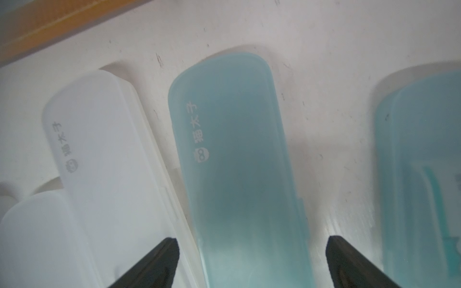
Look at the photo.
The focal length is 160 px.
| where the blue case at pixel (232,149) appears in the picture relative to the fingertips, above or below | above |
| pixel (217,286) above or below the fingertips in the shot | below |
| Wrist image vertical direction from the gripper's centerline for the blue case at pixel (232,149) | up |
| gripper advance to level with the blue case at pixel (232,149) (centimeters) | 3.7 |
